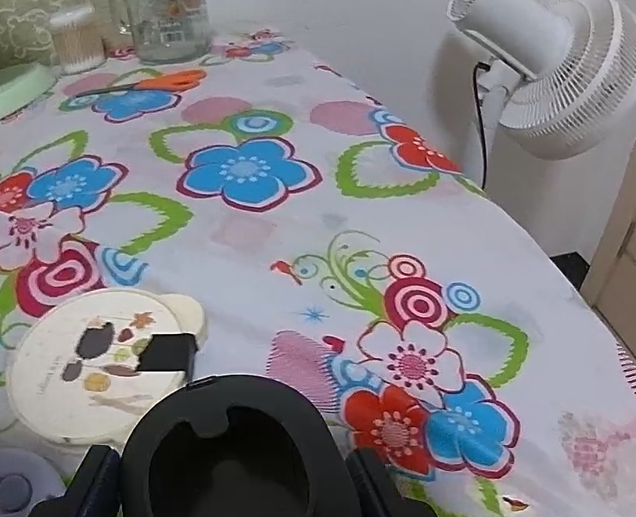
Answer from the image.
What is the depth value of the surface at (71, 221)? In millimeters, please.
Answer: 242 millimeters
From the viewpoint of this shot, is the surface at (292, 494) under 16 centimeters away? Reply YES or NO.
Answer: YES
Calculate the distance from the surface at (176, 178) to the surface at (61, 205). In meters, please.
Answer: 0.071 meters
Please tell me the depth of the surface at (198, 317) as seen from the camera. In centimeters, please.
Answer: 17.8 centimeters
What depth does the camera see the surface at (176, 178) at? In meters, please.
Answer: 0.271 meters
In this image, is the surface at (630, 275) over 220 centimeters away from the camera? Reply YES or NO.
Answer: NO
